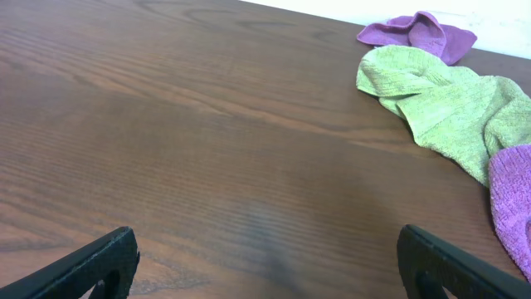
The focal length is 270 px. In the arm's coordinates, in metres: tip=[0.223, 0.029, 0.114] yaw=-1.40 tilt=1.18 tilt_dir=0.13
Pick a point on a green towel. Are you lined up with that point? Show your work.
Green towel: pixel (465, 110)
Going straight down, the gripper lands: below the picture
Error right in the picture ≈ 0.246 m
Error up in the picture ≈ 0.211 m
Picture right, in the arm's axes = (cos(yaw), sin(yaw)) = (cos(-1.40), sin(-1.40)) = (0.170, -0.985)
Picture up, in the arm's axes = (-sin(yaw), cos(yaw)) = (0.985, 0.170)
Move = error right × picture right + error up × picture up = 0.246 × (0.170, -0.985) + 0.211 × (0.985, 0.170) = (0.250, -0.206) m
New position = tip + move = (0.223, 0.029) + (0.250, -0.206) = (0.473, -0.177) m
Distance to move = √(0.250² + (-0.206)²) = 0.324 m
Lined up (within 0.02 m)? 0.324 ≥ 0.02, so no
